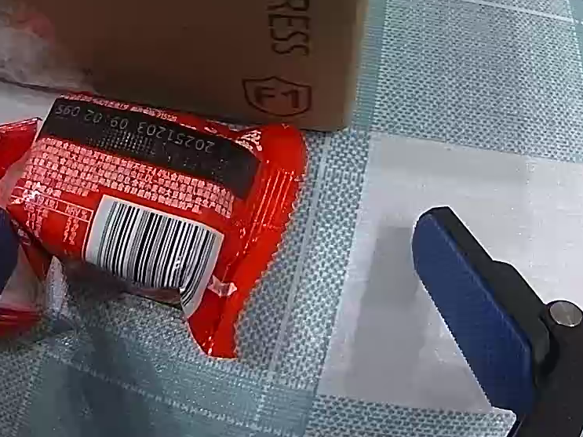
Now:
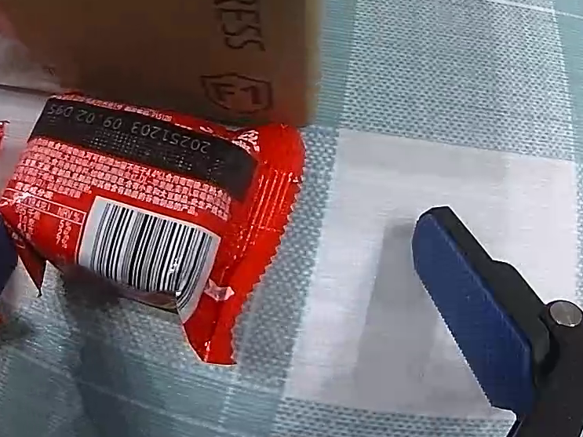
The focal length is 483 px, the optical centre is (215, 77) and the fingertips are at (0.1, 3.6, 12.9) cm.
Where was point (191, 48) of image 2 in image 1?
[237, 52]
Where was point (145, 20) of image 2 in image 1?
[194, 25]
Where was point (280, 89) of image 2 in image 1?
[320, 93]
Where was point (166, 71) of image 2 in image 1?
[206, 74]
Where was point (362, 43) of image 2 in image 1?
[390, 49]
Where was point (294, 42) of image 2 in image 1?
[340, 48]
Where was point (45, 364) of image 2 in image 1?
[72, 362]
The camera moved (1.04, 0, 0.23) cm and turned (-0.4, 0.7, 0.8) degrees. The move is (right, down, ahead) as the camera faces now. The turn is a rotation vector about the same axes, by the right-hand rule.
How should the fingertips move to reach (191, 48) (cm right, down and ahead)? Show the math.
In image 1: (237, 52)
Lens distortion: small
Corrected for the turn = (237, 52) rotated by (0.4, -0.7, -0.8) degrees = (231, 48)
Shift in x = 231 - 191 = 40 px
Pixels from centre = 231 - 215 = 16 px
Depth = (focal length * move right - pixels from centre * move ahead) / shift = (483 * 1.04 - 16 * 0.23) / 40 = (502.32 - 3.68) / 40 = 498.64 / 40 = 12.5 cm
Right of the camera = (x - centre x) * depth / focal length = (191 - 215) * 12.5 / 483 = -0.6 cm
Down from the camera = (y - centre y) * depth / focal length = (48 - 77) * 12.5 / 483 = -0.8 cm
From the fingertips = (right, down, depth) - fingertips = (-0.6, -0.8, 12.5) - (0.1, 3.6, 12.9) = (-0.7, -4.4, -0.4) cm
Between the fingers? no
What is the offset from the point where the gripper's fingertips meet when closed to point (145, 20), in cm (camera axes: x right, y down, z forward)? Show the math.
In image 1: (194, 25)
Lens distortion: small
Corrected for the turn = (194, 25) rotated by (0.4, -0.7, -0.8) degrees = (187, 22)
Shift in x = 187 - 145 = 42 px
Pixels from centre = 187 - 215 = -28 px
Depth = (focal length * move right - pixels from centre * move ahead) / shift = (483 * 1.04 - (-28) * 0.23) / 42 = (502.32 - (-6.44)) / 42 = 508.76 / 42 = 12.1 cm
Right of the camera = (x - centre x) * depth / focal length = (145 - 215) * 12.1 / 483 = -1.8 cm
Down from the camera = (y - centre y) * depth / focal length = (20 - 77) * 12.1 / 483 = -1.4 cm
From the fingertips = (right, down, depth) - fingertips = (-1.8, -1.4, 12.1) - (0.1, 3.6, 12.9) = (-1.9, -5.0, -0.8) cm
Between the fingers? no
